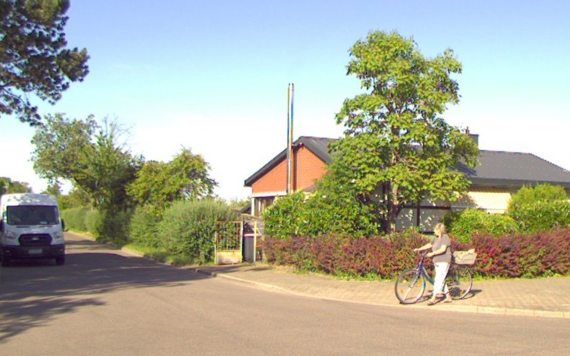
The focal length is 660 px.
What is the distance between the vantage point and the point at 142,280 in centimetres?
1558

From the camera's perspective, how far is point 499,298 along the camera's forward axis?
13033mm

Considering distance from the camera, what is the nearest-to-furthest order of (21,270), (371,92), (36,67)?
(21,270), (371,92), (36,67)

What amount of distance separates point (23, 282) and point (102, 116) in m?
42.6

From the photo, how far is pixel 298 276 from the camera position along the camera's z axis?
17.4 metres

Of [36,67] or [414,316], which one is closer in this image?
[414,316]

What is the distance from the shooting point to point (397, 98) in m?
23.3

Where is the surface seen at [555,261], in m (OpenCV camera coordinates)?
(7.69, 2.30, 18.50)

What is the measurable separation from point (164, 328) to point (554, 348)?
5.02 m

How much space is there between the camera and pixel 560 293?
13.8 m

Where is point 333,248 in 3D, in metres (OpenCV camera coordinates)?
(1.36, 1.89, 18.17)

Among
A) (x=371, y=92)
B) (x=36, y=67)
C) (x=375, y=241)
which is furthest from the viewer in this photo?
(x=36, y=67)

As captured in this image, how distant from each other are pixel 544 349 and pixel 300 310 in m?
4.13

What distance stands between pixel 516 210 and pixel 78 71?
1974 centimetres

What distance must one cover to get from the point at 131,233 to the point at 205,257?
36.5 feet

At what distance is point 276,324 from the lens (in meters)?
9.12

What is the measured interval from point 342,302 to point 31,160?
49.8 m

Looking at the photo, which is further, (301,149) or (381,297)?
(301,149)

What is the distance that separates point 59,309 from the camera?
10.5m

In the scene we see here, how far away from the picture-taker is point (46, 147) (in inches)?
2138

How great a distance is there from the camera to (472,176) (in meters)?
27.0

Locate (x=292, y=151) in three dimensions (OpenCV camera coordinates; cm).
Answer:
(33, -113, 2945)

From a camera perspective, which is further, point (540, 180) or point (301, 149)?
point (301, 149)
